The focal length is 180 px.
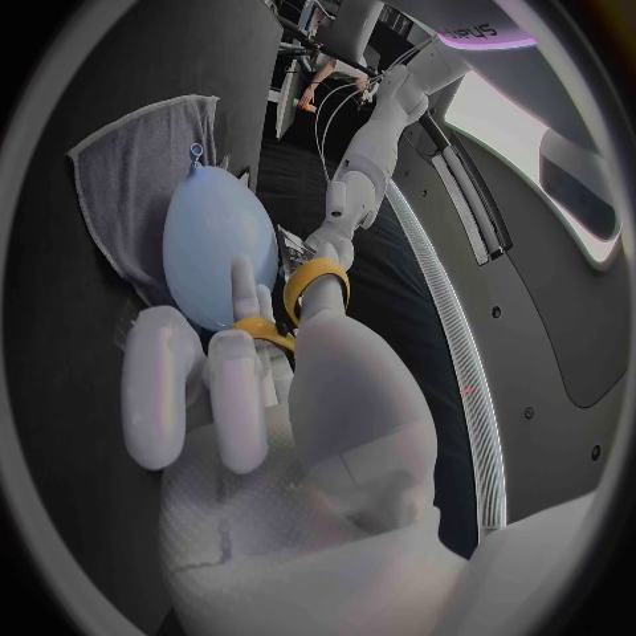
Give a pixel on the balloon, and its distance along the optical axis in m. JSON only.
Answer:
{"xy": [219, 251], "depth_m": 0.169}

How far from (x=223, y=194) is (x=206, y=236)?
1.71 inches

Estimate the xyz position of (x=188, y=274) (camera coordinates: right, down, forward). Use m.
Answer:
(-0.137, -0.038, 0.167)

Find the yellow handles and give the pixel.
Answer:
(306, 298)

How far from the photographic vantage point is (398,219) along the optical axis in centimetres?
203.9

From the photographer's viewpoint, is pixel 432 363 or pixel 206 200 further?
pixel 432 363

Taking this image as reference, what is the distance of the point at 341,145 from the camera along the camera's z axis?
7.126 feet

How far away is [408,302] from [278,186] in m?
1.411

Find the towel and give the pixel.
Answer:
(138,179)

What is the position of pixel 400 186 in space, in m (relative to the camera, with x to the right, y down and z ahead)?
(1.211, -1.455, 2.042)

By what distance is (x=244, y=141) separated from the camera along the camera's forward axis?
15.88 inches

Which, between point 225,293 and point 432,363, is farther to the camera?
point 432,363

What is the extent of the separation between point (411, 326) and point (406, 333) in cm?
10.0

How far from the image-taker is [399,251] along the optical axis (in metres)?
1.669

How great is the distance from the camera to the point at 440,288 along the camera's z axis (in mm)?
1472

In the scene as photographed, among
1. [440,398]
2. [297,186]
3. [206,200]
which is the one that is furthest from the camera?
[297,186]

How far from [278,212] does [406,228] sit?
156.6 centimetres

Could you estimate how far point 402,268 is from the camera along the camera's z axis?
5.067 ft

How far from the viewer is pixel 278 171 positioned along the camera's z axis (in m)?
1.575

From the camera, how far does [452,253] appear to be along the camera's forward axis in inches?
53.75
